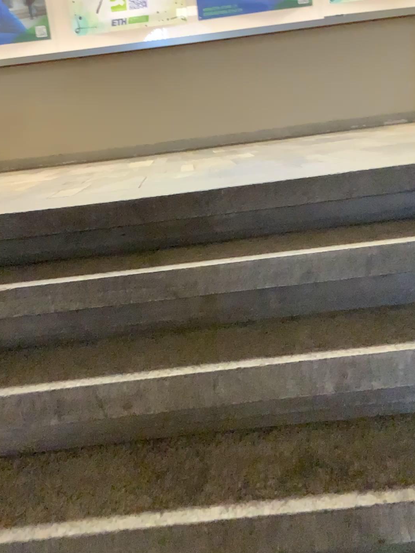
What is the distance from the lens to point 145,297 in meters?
1.59

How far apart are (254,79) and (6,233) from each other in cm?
338

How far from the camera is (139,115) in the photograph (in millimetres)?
4802

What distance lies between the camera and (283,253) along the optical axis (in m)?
1.59

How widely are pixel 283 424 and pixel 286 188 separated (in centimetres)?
76

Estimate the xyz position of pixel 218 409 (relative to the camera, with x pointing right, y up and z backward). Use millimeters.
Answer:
(25, -296, -1390)

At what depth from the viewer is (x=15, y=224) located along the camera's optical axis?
181cm

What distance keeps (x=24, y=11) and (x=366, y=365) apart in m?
4.20

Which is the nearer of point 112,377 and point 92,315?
point 112,377

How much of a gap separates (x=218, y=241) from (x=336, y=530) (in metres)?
0.91

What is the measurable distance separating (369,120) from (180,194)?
3.36 m

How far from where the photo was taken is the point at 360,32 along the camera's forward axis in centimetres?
472

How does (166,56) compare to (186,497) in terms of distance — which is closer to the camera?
(186,497)

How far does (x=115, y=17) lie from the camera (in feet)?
15.0

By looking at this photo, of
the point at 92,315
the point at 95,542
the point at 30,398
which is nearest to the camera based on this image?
the point at 95,542

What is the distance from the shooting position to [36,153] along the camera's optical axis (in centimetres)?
483

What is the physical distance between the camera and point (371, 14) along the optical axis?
14.9 ft

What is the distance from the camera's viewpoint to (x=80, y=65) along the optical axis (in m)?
4.70

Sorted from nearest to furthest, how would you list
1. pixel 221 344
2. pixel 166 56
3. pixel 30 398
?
pixel 30 398
pixel 221 344
pixel 166 56

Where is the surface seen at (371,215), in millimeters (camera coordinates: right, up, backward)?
(481, 179, -1851)

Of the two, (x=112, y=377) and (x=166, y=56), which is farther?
(x=166, y=56)

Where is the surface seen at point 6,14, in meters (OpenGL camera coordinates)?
(-1.46, 1.90, -4.52)

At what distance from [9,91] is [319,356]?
4039mm
